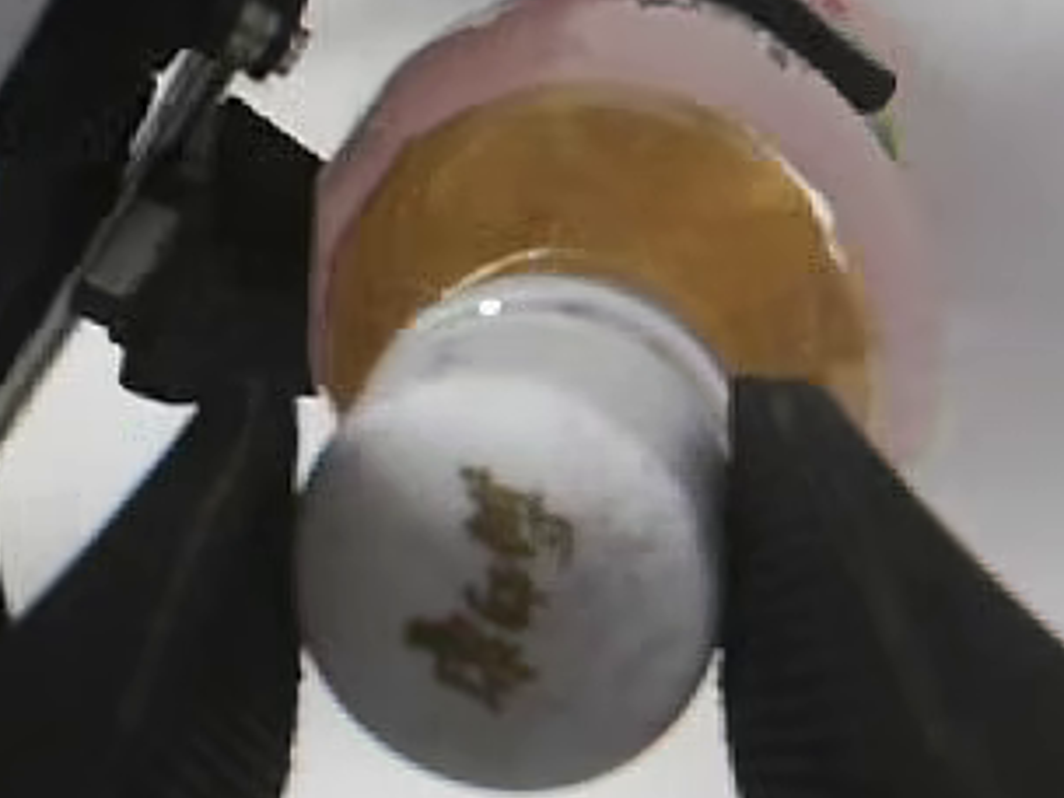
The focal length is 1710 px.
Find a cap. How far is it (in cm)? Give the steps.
Location: (509, 533)
Endpoints: (499, 785), (521, 278)
Size in pixels = √((521 − 499)² + (785 − 278)²) = 507 px
Real size ≈ 3.5 cm
Depth = focal length × real size ÷ size in pixels = 1710 × 3.5 ÷ 507 = 11.8 cm
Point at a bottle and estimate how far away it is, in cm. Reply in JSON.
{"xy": [603, 208], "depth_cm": 15.9}
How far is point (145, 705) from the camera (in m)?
0.08
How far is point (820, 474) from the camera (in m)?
0.10
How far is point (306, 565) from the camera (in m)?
0.12
